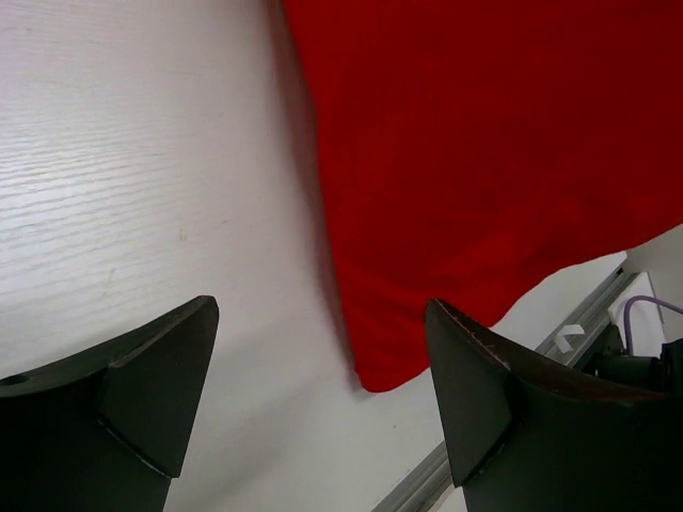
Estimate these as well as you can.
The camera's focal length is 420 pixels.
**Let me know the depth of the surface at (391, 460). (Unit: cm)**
28 centimeters.

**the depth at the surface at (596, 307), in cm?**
54 centimeters.

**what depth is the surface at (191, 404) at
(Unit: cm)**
13 centimeters.

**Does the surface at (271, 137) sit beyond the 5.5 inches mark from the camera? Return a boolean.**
True

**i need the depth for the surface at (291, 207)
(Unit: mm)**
264 millimeters.

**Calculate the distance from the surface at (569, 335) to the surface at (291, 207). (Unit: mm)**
383 millimeters.

